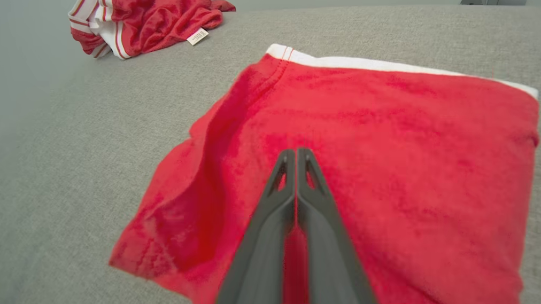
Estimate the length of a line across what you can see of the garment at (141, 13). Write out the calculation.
Real size ≈ 21.4 cm
Endpoints: (71, 9), (222, 18)
Apparent size = √((222 − 71)² + (18 − 9)²) = 151 px
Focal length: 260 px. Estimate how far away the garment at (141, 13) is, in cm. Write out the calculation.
Depth = focal length × real size ÷ apparent size = 260 × 21.4 ÷ 151 = 36.8 cm
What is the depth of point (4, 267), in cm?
20.8
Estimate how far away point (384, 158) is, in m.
0.115
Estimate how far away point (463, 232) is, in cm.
9.6
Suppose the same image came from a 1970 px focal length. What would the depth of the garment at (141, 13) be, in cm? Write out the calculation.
Depth = focal length × real size ÷ apparent size = 1970 × 21.4 ÷ 151 = 279.2 cm
